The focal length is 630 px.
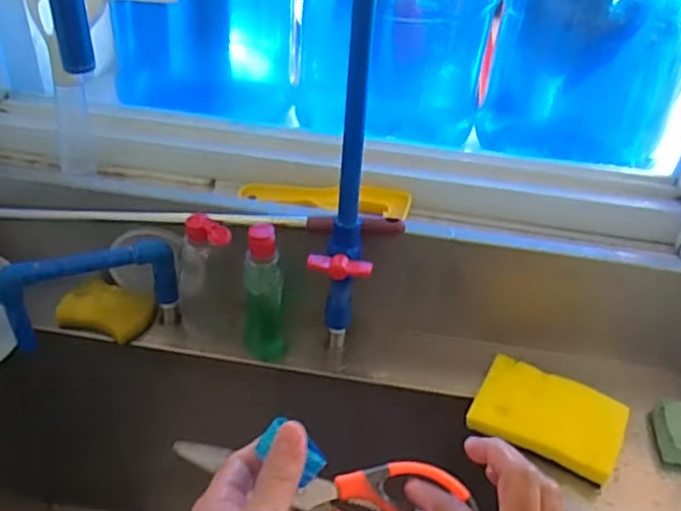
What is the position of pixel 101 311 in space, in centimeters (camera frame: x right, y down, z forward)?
(-28.1, 6.6, 74.4)

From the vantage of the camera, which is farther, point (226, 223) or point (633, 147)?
point (633, 147)

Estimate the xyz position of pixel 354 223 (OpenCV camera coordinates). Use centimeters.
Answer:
(1.4, -3.2, 64.4)

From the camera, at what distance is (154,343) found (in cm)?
76.2

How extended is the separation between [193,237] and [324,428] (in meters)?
0.625

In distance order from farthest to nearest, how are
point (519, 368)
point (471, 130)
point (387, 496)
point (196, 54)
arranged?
point (196, 54), point (471, 130), point (519, 368), point (387, 496)

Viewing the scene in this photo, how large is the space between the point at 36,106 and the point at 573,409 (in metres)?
0.755

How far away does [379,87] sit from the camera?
864 millimetres

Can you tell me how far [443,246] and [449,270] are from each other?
39 mm

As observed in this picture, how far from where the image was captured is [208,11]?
111.8 cm

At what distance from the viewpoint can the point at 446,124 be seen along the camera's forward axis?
0.895 metres

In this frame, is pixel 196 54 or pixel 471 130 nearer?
pixel 471 130

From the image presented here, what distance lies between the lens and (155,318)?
762mm

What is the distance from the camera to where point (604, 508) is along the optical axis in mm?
617

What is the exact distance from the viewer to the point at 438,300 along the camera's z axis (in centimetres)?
76.5

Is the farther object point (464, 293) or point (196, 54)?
point (196, 54)

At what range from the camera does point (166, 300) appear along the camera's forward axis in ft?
2.463

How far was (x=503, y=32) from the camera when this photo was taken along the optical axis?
2.844 feet

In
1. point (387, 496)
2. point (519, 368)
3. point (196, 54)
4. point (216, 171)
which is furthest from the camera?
point (196, 54)

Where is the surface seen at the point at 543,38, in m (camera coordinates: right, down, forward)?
(0.279, -0.298, 0.869)

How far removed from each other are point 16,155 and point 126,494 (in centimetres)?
61.5

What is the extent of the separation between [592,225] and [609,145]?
0.174 metres

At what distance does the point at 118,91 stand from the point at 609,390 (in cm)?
76.0
